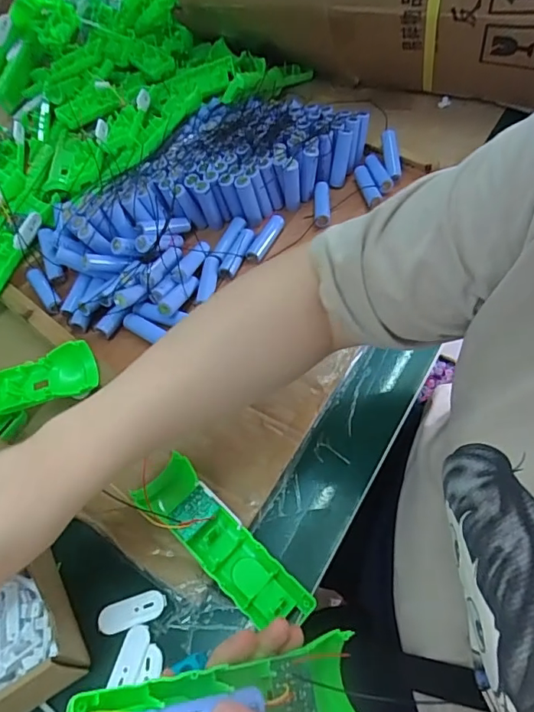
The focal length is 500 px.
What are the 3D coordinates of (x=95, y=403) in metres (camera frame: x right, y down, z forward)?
(-0.108, 0.030, 0.313)

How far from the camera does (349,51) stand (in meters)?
0.670

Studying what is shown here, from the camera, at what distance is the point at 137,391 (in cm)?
31.3

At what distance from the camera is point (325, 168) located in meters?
0.597

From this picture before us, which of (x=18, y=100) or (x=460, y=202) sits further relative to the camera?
(x=18, y=100)

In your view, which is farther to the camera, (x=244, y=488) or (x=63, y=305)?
(x=63, y=305)

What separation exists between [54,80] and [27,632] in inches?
31.28

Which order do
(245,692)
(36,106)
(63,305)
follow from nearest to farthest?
(245,692) < (63,305) < (36,106)

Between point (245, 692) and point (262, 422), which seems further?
point (262, 422)

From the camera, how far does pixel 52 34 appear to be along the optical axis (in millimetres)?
821

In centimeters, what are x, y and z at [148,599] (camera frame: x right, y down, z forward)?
(-9.0, 18.4, 37.7)

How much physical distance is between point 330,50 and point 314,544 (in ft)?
2.179

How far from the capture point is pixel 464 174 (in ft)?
0.904

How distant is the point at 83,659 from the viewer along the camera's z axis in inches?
13.94

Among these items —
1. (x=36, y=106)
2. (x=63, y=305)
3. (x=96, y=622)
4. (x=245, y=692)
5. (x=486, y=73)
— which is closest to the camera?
(x=245, y=692)

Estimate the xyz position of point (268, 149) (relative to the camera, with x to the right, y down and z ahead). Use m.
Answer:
(0.001, -0.235, 0.566)

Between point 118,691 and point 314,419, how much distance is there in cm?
27.2

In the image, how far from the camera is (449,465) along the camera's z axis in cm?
31.5

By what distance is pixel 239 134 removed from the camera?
23.18 inches

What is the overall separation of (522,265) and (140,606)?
13.66 inches

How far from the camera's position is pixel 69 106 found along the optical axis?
68.8 centimetres

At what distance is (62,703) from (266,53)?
852 mm

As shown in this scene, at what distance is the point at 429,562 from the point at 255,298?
0.835 ft
